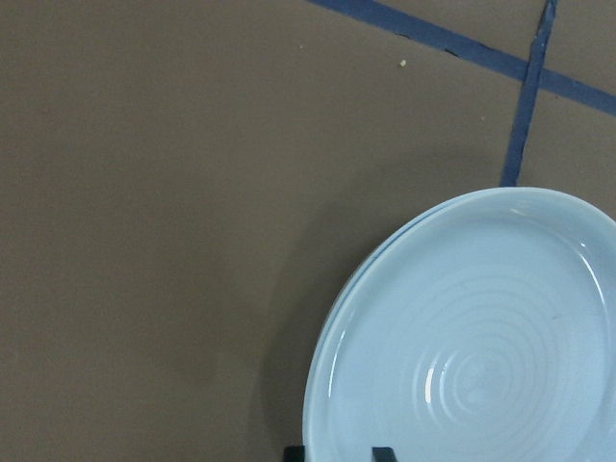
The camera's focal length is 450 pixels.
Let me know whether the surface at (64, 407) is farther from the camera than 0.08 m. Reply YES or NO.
YES
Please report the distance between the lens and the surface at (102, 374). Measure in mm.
165 mm
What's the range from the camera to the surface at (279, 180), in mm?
177 mm
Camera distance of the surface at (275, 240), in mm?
178 mm
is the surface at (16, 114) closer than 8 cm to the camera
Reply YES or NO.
NO
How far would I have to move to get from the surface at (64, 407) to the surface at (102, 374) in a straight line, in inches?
0.7 in
